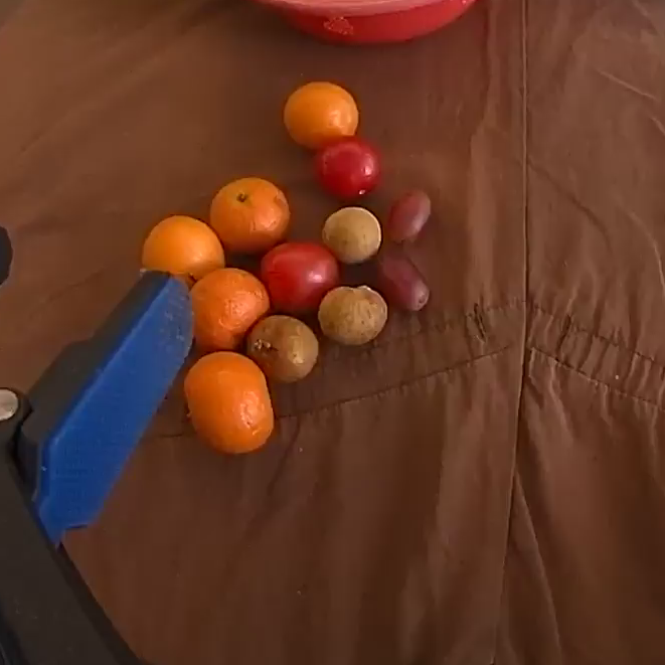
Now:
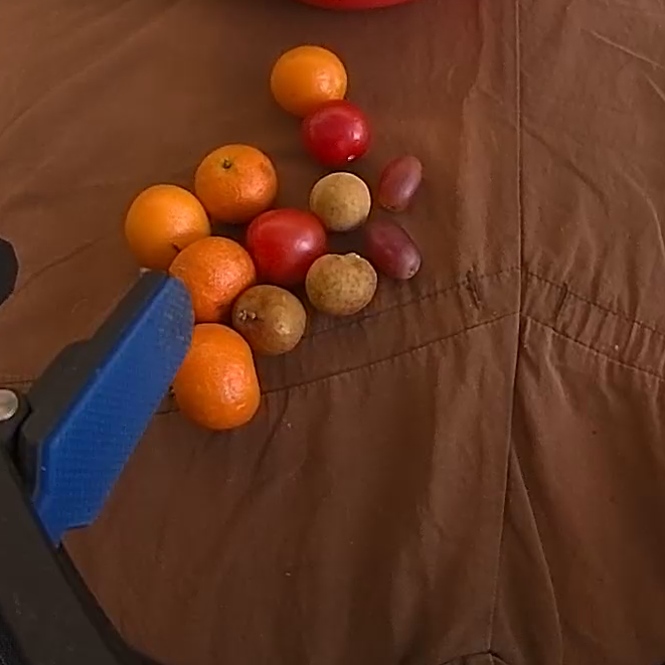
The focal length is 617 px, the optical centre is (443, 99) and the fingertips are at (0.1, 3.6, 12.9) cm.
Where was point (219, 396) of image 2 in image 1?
[235, 422]
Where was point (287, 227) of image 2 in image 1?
[300, 260]
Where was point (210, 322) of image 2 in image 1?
[226, 350]
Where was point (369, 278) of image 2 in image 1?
[380, 310]
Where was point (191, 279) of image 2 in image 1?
[207, 308]
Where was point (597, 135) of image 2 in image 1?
[600, 170]
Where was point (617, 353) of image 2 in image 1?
[617, 383]
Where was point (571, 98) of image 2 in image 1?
[576, 134]
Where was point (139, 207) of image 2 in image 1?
[156, 238]
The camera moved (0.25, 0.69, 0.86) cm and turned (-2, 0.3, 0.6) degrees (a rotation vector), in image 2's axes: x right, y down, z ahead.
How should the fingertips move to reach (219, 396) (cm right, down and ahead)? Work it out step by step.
Same point in image 1: (235, 422)
Lens distortion: noticeable, but triangulation still works here
Without the rotation = (235, 422) rotated by (2, -0.3, -0.6) degrees = (238, 398)
Parallax in x = 238 − 219 = 19 px
Pixels from centre = 238 − 443 = -205 px
Depth = (focal length × move right − pixels from centre × move ahead) ÷ parallax = (617 × 0.25 − (-205) × 0.86) ÷ 19 = (154.25 − (-176.3)) ÷ 19 = 330.55 ÷ 19 = 17.4 cm
Right of the camera ≈ -7.3 cm
Down from the camera ≈ 9.6 cm
From the fingertips = (right, down, depth) − fingertips = (-7.3, 9.6, 17.4) − (0.1, 3.6, 12.9) = (-7.4, 6.0, 4.5) cm
Is that point where the fingertips would close? no
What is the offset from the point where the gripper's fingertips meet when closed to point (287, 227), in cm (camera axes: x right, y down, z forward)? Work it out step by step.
Same point in image 1: (300, 260)
Lens distortion: small
Without the rotation = (300, 260) rotated by (2, -0.3, -0.6) degrees = (299, 239)
Parallax in x = 299 − 287 = 12 px
Pixels from centre = 299 − 443 = -144 px
Depth = (focal length × move right − pixels from centre × move ahead) ÷ parallax = (617 × 0.25 − (-144) × 0.86) ÷ 12 = (154.25 − (-123.84)) ÷ 12 = 278.09 ÷ 12 = 23.2 cm
Right of the camera ≈ -6.1 cm
Down from the camera ≈ 5.0 cm
From the fingertips = (right, down, depth) − fingertips = (-6.1, 5.0, 23.2) − (0.1, 3.6, 12.9) = (-6.2, 1.4, 10.3) cm
Is that point where the fingertips would close? no
